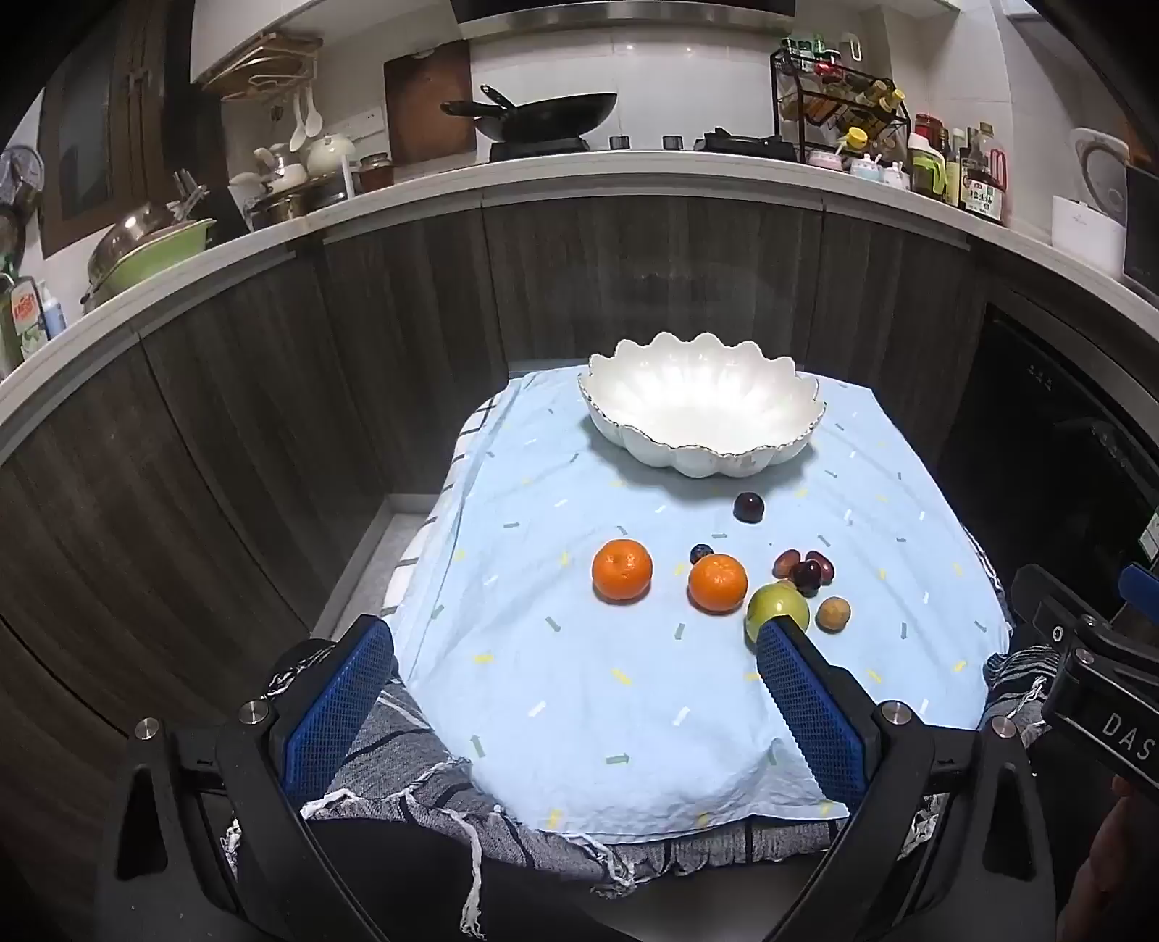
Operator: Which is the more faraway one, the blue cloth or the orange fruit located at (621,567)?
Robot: Farther: the orange fruit
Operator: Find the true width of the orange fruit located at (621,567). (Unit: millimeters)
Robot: It's about 46 millimeters across.
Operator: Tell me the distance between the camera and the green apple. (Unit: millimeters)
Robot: 278 millimeters from the camera.
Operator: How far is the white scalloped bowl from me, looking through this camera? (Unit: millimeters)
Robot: 556 millimeters.
